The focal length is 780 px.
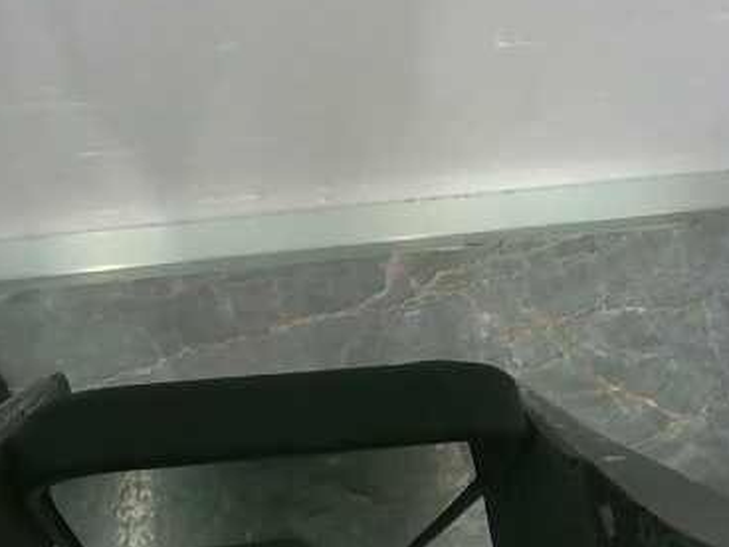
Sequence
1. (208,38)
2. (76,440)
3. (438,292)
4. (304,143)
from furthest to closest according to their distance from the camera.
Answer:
(438,292), (304,143), (208,38), (76,440)

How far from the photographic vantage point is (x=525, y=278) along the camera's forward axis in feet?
1.263

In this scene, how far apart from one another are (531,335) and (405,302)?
62 mm

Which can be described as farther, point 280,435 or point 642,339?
point 642,339

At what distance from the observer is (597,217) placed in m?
0.407

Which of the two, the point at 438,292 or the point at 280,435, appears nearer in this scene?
the point at 280,435

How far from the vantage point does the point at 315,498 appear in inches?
5.71

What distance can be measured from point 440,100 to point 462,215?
78 millimetres

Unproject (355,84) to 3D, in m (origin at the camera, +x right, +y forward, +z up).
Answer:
(-0.004, 0.313, 0.075)

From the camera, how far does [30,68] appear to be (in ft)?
0.873

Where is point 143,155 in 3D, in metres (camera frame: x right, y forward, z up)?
(-0.095, 0.328, 0.051)

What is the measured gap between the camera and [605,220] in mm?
407

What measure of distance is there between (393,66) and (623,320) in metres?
0.171

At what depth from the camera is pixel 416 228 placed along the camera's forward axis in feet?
1.276

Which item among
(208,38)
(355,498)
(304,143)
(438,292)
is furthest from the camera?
(438,292)

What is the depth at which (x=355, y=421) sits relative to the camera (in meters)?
0.106

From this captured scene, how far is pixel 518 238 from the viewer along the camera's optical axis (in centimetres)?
39.4

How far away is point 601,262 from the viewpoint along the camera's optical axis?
395mm

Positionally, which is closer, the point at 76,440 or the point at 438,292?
the point at 76,440

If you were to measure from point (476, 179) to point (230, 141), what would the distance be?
131 mm

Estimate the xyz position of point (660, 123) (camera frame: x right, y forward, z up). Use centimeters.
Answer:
(14.0, 38.4, 7.1)

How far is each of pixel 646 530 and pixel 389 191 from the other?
1.030 feet

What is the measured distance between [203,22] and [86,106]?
0.062 m
